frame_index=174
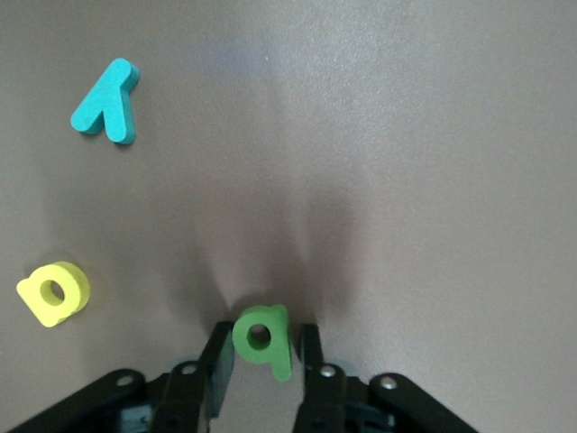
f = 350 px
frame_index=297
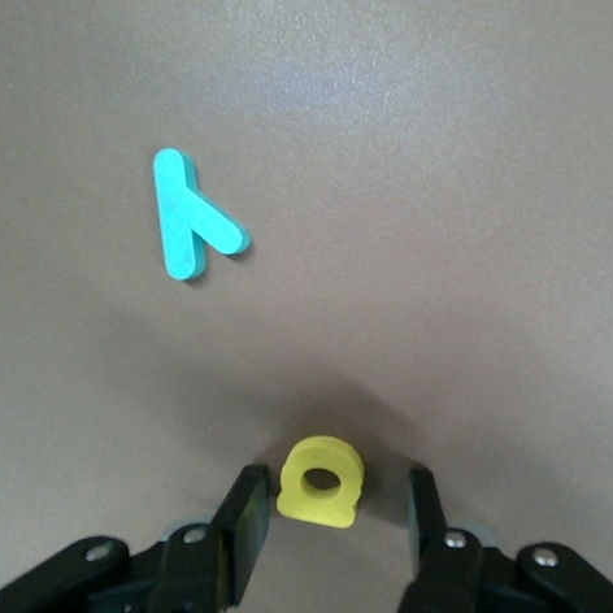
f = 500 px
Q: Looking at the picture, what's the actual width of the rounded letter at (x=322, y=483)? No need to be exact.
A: 25 mm
